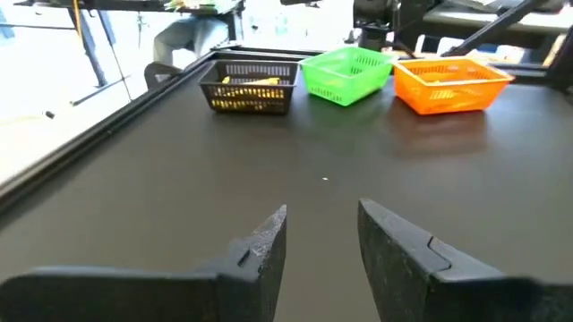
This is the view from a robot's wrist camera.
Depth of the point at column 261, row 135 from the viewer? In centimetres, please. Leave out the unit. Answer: 41.9
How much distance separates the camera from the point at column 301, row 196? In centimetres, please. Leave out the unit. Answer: 32.0
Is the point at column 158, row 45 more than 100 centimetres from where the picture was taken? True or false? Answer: True.
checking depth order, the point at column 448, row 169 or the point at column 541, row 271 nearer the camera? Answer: point at column 541, row 271
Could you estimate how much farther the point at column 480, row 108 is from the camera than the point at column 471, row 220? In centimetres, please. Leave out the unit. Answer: 18.1
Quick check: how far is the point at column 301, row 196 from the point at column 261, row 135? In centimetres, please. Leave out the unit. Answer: 13.6
